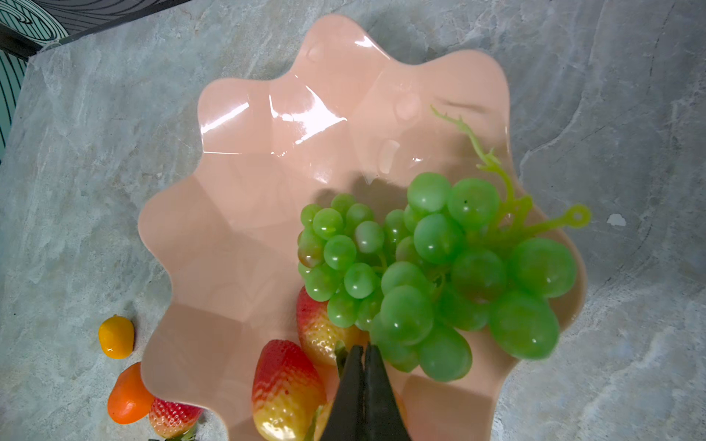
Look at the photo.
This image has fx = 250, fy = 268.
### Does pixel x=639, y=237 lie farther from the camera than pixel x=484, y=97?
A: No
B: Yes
B

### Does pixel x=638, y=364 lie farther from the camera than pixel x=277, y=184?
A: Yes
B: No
B

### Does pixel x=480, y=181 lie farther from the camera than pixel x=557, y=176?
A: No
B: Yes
A

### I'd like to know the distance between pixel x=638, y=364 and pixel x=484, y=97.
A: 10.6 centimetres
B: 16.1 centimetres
B

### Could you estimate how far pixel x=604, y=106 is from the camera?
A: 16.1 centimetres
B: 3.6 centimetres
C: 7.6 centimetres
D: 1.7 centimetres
A

